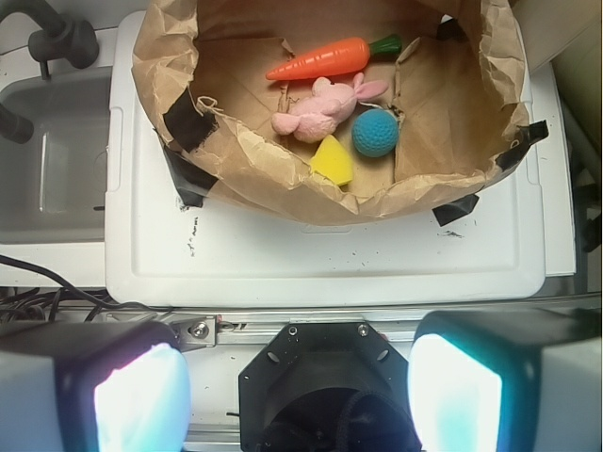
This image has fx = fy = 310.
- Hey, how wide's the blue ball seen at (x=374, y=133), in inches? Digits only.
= 1.5
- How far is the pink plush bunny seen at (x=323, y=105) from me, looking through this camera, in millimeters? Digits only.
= 254
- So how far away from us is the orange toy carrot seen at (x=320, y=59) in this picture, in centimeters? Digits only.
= 27.1
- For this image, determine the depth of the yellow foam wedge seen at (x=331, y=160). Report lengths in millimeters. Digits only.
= 262
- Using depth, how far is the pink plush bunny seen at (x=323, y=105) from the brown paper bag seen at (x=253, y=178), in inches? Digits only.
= 4.7
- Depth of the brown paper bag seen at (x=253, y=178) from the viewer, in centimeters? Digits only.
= 17.3
